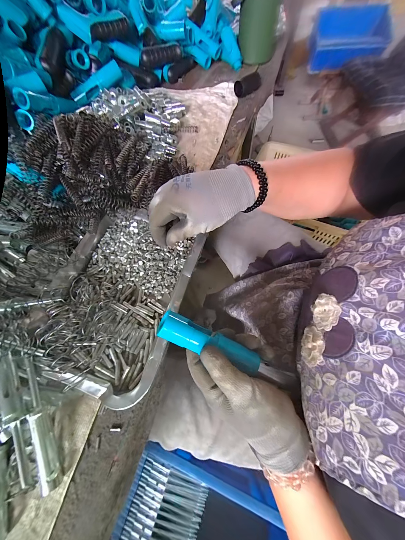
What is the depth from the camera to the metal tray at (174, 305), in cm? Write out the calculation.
Edges: (196, 236), (131, 407)
True size parallel to the image plane ≈ 25.5 cm
Size in pixels = √((196 - 131)² + (407 - 236)²) = 183 px
Focal length ≈ 190 px
Distance from the camera = focal length × true size / size in pixels = 190 × 25.5 / 183 = 26.5 cm
